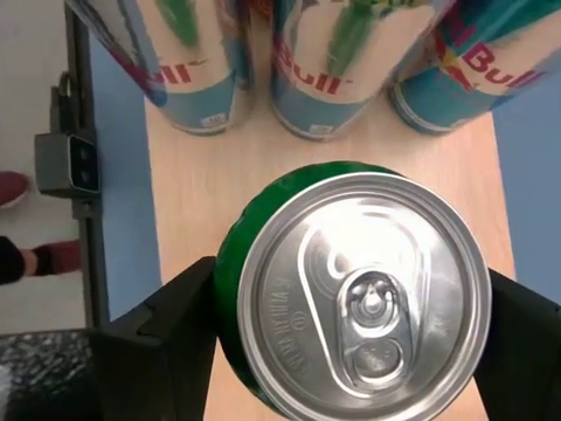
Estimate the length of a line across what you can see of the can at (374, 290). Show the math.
True span ≈ 6.0 cm
Endpoints: (215, 292), (490, 289)
Span in pixels = √((490 − 215)² + (292 − 289)²) = 275 px
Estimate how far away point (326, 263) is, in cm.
7.4
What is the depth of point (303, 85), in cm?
14.0
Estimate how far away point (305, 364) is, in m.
0.07
